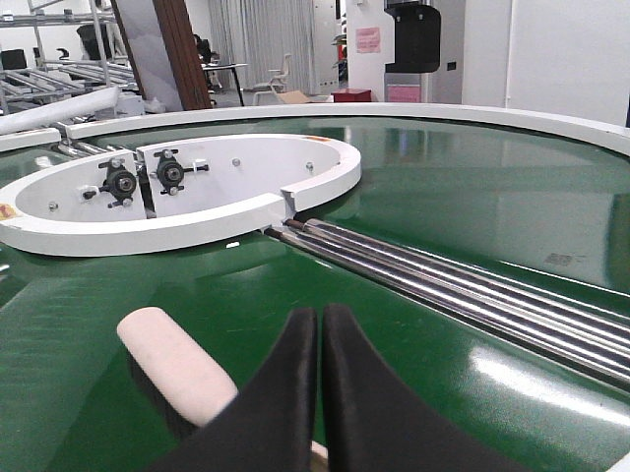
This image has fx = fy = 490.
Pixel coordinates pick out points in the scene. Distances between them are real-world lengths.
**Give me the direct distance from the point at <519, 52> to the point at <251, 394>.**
378.8 cm

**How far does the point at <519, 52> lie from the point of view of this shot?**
339.0 cm

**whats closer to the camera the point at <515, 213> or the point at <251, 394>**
The point at <251, 394>

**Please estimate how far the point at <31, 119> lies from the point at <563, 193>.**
178.1 cm

